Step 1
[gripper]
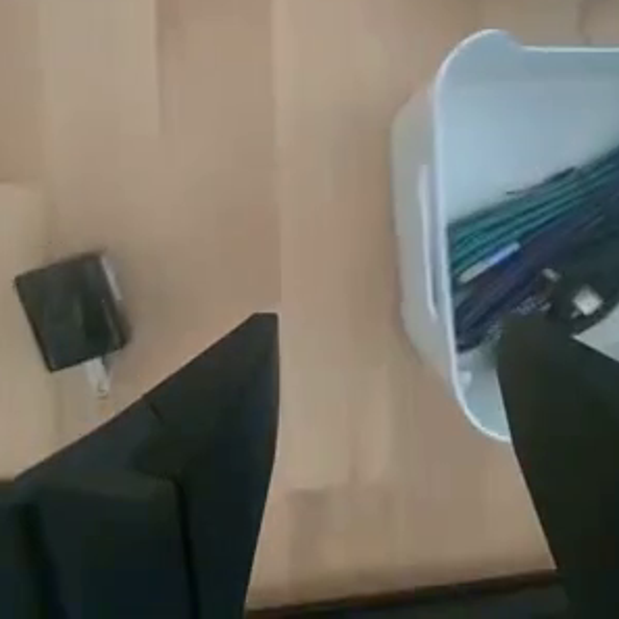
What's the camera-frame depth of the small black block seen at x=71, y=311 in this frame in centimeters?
I'd estimate 24.5 cm.

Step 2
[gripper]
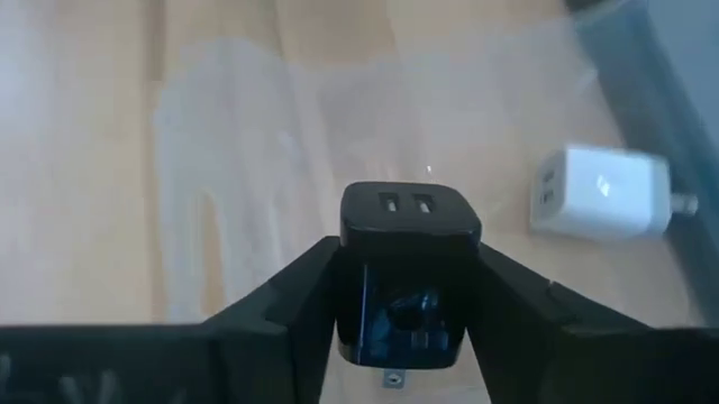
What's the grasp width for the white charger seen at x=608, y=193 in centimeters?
Roughly 3.9 cm.

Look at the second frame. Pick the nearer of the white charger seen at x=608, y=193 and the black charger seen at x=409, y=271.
I'd say the black charger.

